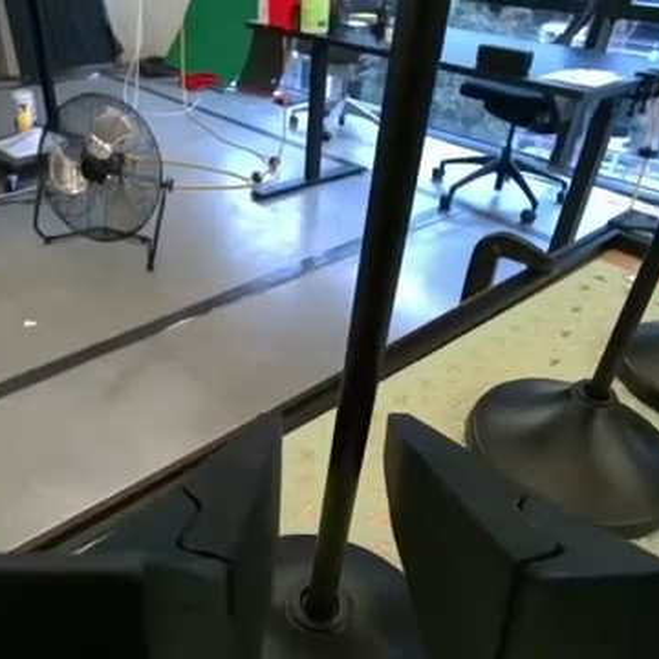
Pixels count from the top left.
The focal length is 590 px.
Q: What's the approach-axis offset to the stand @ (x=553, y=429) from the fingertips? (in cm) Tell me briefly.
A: Looking down the gripper's axis, the fingertips are behind the stand @ (x=553, y=429) by 8.3 centimeters.
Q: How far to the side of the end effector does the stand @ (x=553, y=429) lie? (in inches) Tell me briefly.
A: The off-center distance of the stand @ (x=553, y=429) from the gripper centerline is 3.3 inches right.
